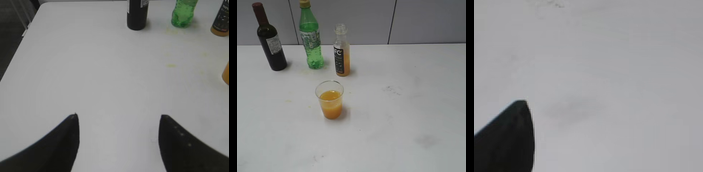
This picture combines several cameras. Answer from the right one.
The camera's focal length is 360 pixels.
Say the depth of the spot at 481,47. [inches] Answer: 17.7 in
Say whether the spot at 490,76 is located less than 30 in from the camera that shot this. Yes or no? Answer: yes
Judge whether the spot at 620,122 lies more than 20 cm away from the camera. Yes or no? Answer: yes
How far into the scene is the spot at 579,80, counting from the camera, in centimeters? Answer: 39.7 cm
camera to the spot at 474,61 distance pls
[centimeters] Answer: 43.9 cm
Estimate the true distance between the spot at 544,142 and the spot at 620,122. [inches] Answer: 3.0 in
